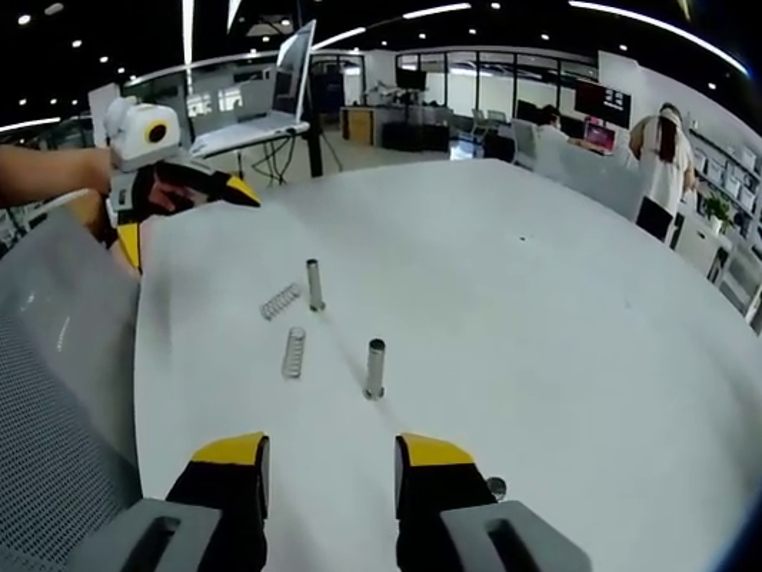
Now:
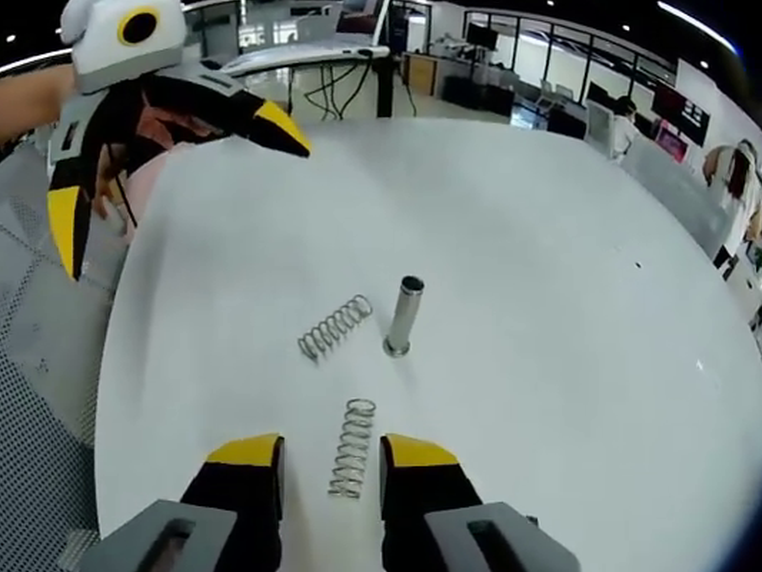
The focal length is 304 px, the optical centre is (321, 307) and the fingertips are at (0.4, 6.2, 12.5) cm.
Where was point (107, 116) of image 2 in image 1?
[138, 187]
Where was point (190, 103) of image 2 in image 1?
[186, 179]
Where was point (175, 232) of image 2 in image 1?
[174, 272]
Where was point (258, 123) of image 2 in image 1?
[229, 190]
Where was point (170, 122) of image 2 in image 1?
[171, 192]
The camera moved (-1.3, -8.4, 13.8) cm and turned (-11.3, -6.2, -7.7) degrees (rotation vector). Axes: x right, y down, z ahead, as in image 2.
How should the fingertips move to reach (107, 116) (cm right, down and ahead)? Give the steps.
In image 1: (138, 187)
Lens distortion: too large to triangulate
Estimated depth ≈ 13.1 cm
Right of the camera ≈ -13.9 cm
Down from the camera ≈ -12.4 cm
Offset = (right, down, depth) − fingertips = (-13.9, -12.4, 13.1) − (0.4, 6.2, 12.5) = (-14.3, -18.6, 0.6) cm
Would closing now pinch that exact spot? no
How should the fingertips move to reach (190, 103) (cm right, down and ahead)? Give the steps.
In image 1: (186, 179)
Lens distortion: too large to triangulate
Estimated depth ≈ 15.7 cm
Right of the camera ≈ -8.8 cm
Down from the camera ≈ -13.7 cm
Offset = (right, down, depth) − fingertips = (-8.8, -13.7, 15.7) − (0.4, 6.2, 12.5) = (-9.2, -19.9, 3.2) cm
Would closing now pinch that exact spot? no
